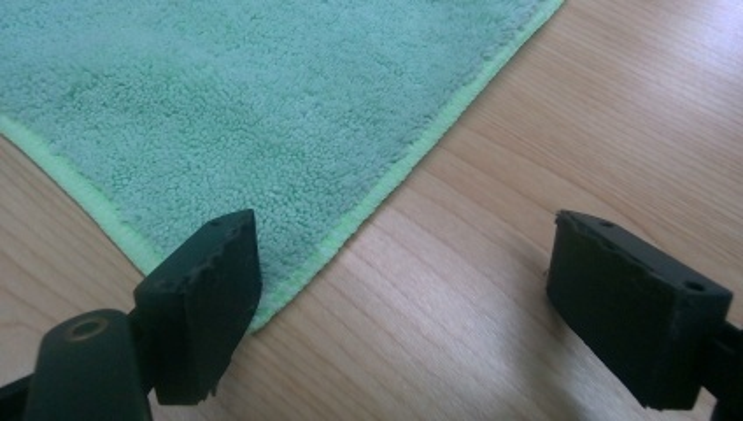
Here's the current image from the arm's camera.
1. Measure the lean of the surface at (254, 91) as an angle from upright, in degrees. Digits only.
88
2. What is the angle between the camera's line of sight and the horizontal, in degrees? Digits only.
64
